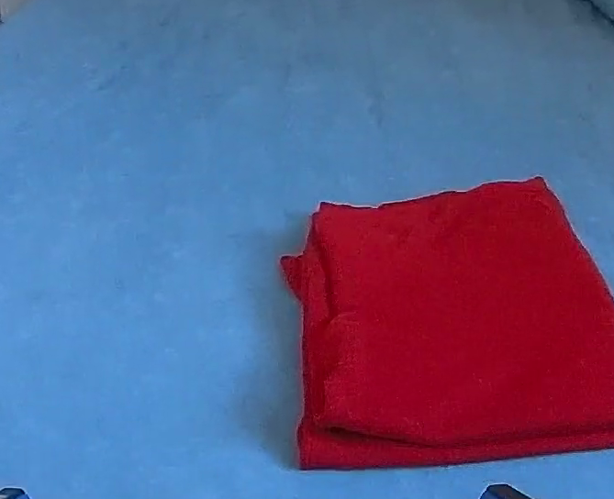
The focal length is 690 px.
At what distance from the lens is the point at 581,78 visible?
0.884 meters

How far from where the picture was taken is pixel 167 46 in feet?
3.251

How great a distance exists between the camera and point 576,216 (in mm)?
598

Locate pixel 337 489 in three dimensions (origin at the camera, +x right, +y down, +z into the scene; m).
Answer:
(0.018, 0.130, 0.358)

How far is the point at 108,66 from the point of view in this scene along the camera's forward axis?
0.932m

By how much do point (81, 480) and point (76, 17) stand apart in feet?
3.404

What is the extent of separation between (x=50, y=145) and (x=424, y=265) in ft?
1.497

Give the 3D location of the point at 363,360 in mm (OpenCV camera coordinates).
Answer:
(35, 67, 412)

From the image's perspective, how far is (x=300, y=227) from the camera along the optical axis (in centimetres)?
57.3

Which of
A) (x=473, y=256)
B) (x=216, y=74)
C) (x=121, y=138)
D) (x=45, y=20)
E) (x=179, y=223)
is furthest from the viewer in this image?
(x=45, y=20)

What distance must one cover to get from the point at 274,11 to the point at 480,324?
2.767ft

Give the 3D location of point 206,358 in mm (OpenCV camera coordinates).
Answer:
(-66, 71, 444)

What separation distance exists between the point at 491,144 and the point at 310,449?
0.455m

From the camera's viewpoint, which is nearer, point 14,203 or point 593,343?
point 593,343

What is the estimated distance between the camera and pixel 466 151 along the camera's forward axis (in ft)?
2.277

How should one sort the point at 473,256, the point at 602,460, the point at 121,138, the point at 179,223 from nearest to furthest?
1. the point at 602,460
2. the point at 473,256
3. the point at 179,223
4. the point at 121,138

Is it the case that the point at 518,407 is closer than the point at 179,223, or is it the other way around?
the point at 518,407

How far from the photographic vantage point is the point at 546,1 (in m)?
1.219

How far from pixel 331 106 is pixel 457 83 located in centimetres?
19.1

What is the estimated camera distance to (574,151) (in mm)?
705

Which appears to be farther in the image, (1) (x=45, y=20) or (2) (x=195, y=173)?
(1) (x=45, y=20)

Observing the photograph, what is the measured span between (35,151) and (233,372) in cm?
42.3

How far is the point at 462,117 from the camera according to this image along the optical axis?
2.518ft
